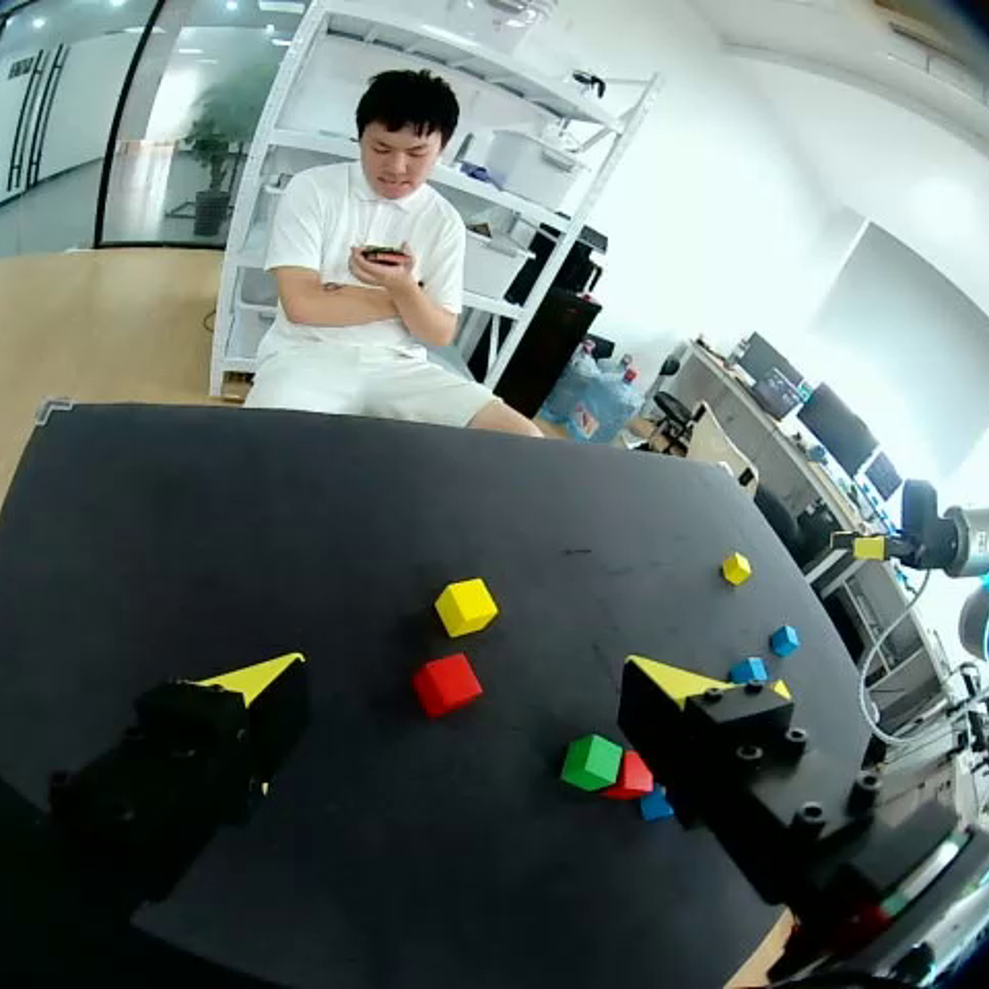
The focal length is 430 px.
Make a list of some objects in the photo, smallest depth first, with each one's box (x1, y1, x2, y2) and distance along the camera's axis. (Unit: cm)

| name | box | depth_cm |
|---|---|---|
| red cube | [600, 750, 653, 799] | 24.7 |
| blue cube | [639, 787, 674, 820] | 24.9 |
| green cube | [560, 734, 622, 791] | 25.0 |
| red cube | [412, 653, 482, 717] | 25.5 |
| yellow cube | [435, 579, 499, 637] | 30.3 |
| blue cube | [729, 657, 769, 684] | 38.5 |
| blue cube | [769, 624, 799, 657] | 46.2 |
| yellow cube | [721, 552, 752, 585] | 52.9 |
| white metal shelf | [270, 128, 571, 231] | 95.3 |
| black office chair | [754, 488, 804, 565] | 147.4 |
| plastic water bottle | [540, 340, 600, 424] | 207.1 |
| plastic water bottle | [567, 367, 643, 443] | 210.3 |
| black office chair | [651, 356, 694, 453] | 227.3 |
| computer monitor | [736, 334, 804, 387] | 244.9 |

